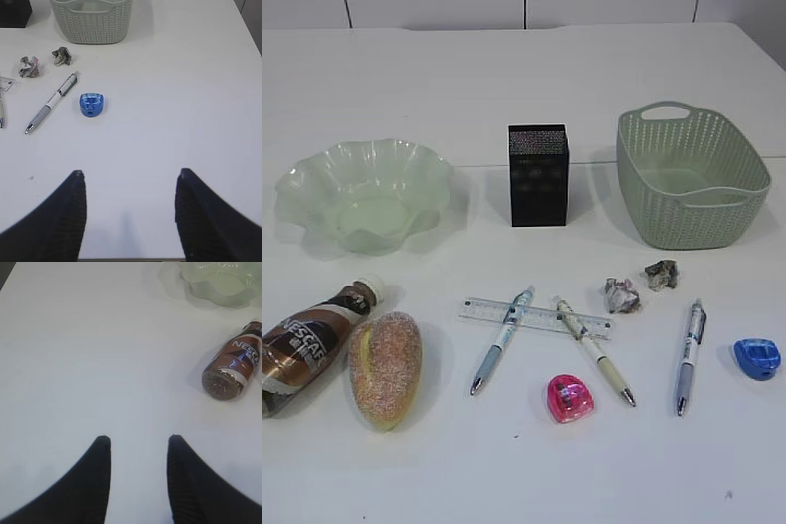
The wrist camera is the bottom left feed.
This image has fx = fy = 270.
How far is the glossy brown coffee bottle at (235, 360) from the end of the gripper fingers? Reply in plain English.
Right now, the glossy brown coffee bottle at (235, 360) is 0.287 meters from the gripper tips.

